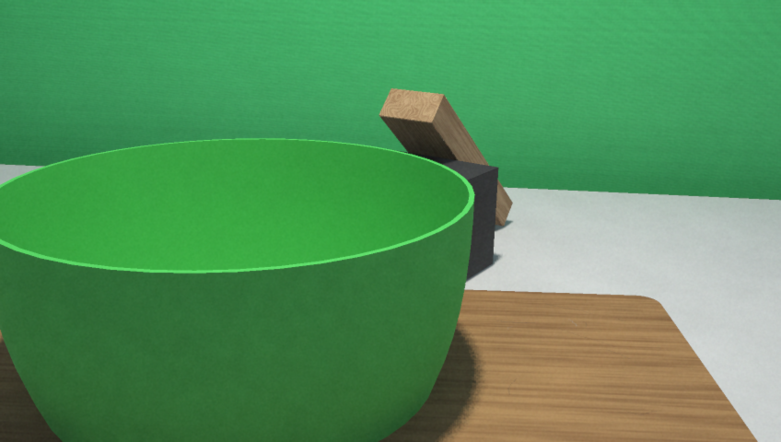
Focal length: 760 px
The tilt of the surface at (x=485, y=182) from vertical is 0°.
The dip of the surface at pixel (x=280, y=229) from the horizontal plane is 79°.
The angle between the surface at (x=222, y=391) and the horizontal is 82°.
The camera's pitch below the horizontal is 18°.
